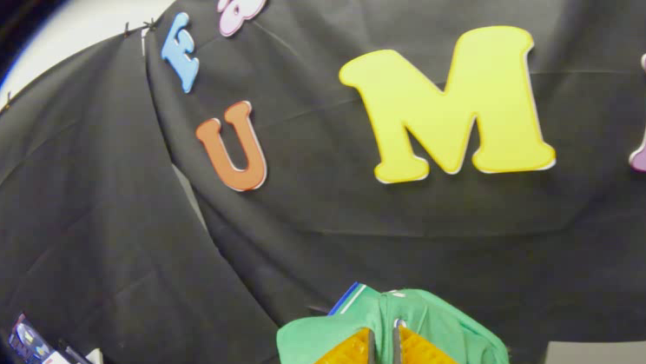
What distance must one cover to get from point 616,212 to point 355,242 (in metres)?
0.653

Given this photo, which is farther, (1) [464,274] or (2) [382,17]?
(1) [464,274]

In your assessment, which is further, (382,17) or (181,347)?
(181,347)

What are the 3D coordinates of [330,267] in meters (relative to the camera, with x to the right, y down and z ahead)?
(0.016, 0.295, 0.819)

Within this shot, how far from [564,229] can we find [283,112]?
695 mm

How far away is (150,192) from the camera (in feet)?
2.670

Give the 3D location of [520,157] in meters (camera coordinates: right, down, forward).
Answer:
(0.346, -0.063, 0.410)

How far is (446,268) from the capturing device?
0.601m

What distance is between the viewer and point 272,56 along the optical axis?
0.582 metres

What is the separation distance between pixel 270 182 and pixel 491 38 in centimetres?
65.4

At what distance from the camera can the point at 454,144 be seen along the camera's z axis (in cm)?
47.2

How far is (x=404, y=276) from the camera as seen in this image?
2.245ft

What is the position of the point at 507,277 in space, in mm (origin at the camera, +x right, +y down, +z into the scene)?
(429, 253, 517)

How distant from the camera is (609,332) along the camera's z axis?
13.01 inches

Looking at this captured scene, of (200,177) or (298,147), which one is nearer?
(298,147)

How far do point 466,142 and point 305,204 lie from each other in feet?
1.466

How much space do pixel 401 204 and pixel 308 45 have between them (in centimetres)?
45.2

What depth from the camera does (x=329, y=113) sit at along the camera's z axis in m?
0.582

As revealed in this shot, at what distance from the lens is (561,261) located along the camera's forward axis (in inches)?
16.83

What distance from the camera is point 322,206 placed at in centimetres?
72.0

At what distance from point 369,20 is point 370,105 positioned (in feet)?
0.664
